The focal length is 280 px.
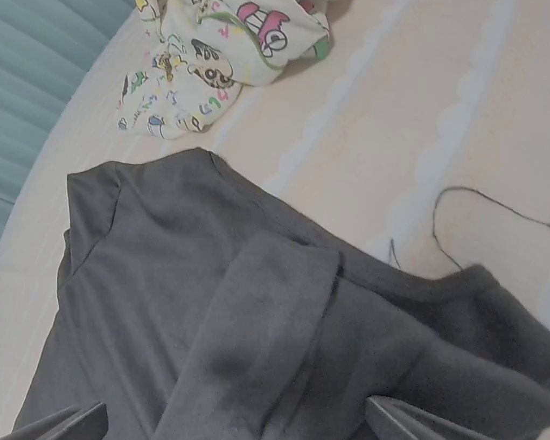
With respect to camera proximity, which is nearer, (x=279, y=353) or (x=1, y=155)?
(x=279, y=353)

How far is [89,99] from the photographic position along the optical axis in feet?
2.022

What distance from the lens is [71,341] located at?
8.49 inches

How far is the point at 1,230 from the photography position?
3.502 ft

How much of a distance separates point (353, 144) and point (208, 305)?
0.126m

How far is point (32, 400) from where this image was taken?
222mm

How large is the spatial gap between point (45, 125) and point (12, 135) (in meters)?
0.173

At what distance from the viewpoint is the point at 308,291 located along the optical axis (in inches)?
5.03

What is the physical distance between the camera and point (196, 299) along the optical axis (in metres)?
0.162

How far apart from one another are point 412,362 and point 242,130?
0.188m

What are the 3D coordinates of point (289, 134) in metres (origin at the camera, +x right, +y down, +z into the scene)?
(0.010, -0.057, 0.189)

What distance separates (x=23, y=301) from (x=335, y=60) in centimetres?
59.1

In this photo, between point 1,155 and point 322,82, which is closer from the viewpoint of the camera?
point 322,82

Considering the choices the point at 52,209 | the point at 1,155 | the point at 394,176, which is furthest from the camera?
the point at 1,155

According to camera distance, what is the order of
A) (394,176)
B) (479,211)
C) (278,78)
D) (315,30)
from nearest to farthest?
(479,211), (394,176), (315,30), (278,78)

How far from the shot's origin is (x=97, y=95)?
571 mm

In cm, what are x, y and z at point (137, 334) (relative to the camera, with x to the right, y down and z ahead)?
(-9.8, 8.1, 17.3)

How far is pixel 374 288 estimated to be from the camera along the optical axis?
11.7cm

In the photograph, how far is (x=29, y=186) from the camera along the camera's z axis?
2.459 ft

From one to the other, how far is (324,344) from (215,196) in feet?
0.379

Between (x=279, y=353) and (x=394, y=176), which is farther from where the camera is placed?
(x=394, y=176)

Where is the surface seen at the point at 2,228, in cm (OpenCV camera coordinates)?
(-144.0, -1.7, 106.8)

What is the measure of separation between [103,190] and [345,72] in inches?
9.59
